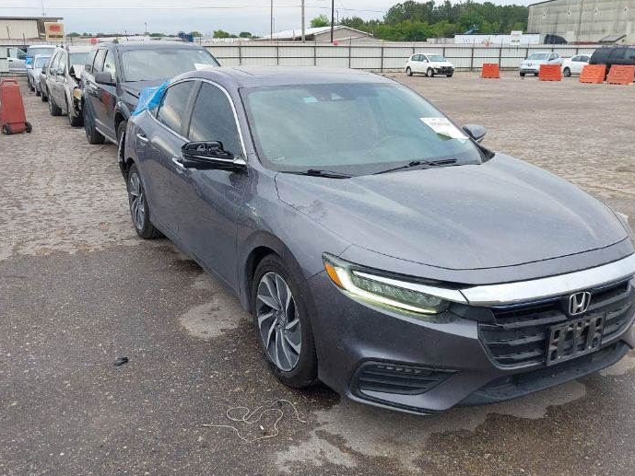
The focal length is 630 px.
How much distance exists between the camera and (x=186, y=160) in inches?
153

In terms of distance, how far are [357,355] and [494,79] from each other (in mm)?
35106

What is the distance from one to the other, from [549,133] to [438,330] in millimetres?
11847

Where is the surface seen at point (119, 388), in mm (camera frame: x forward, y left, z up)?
(3431, 1095, -835)

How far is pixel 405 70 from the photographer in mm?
40990

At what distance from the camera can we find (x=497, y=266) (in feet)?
8.89

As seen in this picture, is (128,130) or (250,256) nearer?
(250,256)

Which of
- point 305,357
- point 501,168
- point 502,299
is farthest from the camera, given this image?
point 501,168

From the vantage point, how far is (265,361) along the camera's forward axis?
371cm

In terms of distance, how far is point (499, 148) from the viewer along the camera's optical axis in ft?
37.2

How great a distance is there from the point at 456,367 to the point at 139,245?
399 centimetres

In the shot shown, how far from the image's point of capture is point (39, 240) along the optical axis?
6.06 m

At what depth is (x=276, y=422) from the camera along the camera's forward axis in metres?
3.13

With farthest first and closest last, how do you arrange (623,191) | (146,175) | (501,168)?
(623,191)
(146,175)
(501,168)

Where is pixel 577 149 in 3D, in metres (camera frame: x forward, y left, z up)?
(11.35, -4.67, 1.59)

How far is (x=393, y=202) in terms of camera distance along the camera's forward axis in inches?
125

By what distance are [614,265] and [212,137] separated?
2577 mm

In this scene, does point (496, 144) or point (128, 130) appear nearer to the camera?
point (128, 130)

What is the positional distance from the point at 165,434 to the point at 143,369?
698mm

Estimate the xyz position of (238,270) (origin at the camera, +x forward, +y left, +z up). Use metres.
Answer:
(3.71, 0.47, -0.19)

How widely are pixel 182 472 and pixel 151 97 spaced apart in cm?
396

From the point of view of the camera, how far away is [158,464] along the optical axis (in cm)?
281

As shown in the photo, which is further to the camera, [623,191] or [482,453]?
[623,191]
